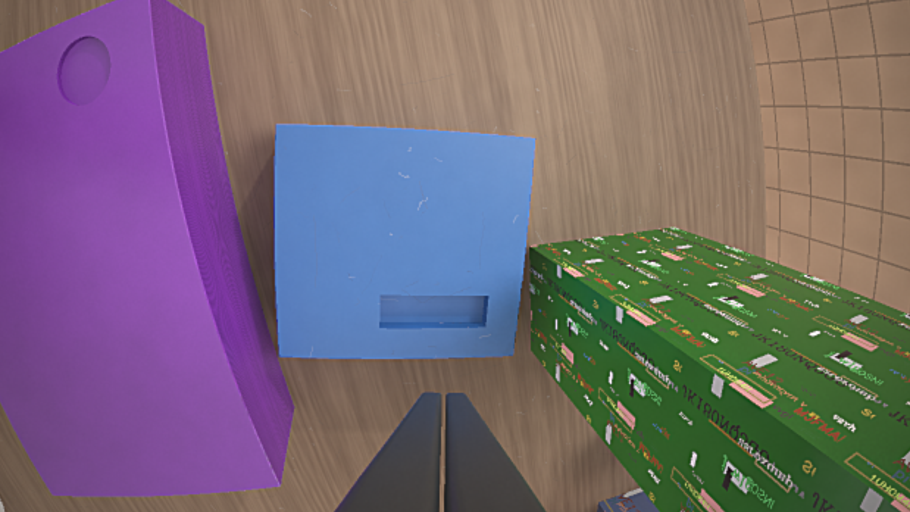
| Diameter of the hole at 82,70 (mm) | 26 mm |
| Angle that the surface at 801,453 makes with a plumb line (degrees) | 0° |
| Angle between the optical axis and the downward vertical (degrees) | 19° |
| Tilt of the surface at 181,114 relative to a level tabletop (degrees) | 90° |
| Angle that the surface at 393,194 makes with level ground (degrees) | 0° |
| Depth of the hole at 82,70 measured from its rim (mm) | 3 mm |
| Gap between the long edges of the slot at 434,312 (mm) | 16 mm |
